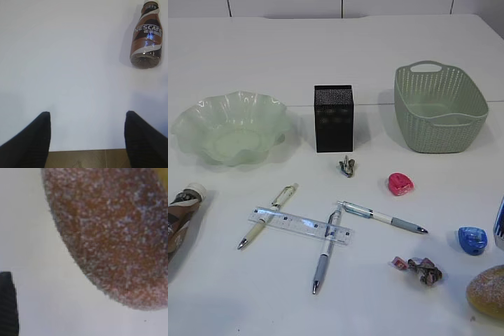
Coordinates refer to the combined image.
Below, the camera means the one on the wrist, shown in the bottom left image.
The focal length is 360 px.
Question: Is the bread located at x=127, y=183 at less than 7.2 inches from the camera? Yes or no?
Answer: yes

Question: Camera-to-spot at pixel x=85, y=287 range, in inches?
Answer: 8.0

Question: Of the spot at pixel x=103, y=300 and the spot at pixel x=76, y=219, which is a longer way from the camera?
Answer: spot at pixel x=103, y=300

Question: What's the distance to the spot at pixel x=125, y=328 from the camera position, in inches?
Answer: 8.5

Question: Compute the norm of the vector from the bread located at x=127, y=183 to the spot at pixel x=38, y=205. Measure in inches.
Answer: 2.9

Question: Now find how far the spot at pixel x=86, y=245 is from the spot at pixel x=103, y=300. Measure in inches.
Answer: 3.3

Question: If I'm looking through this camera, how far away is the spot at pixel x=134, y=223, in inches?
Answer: 4.9

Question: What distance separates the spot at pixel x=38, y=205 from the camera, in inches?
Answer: 7.2

